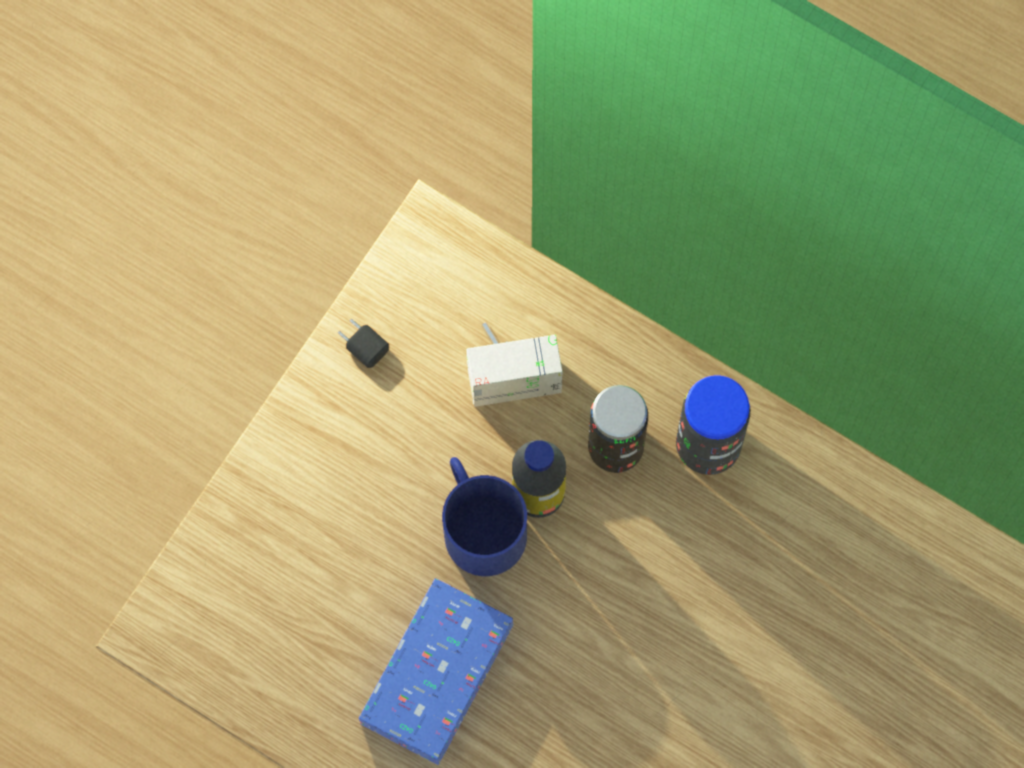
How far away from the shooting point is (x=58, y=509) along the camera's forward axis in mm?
3951

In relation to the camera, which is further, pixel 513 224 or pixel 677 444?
pixel 513 224

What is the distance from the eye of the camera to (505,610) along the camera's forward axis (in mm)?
2990

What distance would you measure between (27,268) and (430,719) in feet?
4.57

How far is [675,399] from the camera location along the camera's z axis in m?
3.06

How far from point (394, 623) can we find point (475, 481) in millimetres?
179

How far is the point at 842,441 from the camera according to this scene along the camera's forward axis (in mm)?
3041

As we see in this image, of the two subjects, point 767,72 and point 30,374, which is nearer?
point 767,72

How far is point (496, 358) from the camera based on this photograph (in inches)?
117.54

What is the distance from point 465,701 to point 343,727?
0.14 meters

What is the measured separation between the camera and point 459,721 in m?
2.93

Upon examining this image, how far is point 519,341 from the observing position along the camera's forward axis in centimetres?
299.1

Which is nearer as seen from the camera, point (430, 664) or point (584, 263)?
point (430, 664)

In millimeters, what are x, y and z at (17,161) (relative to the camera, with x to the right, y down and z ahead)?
(-724, -326, 4101)

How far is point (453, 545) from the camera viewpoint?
2.92 metres

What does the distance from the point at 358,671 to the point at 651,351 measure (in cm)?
47.5

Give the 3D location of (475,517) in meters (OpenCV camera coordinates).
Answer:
(-0.039, 0.144, 3.015)

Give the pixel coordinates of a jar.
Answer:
(713,425)
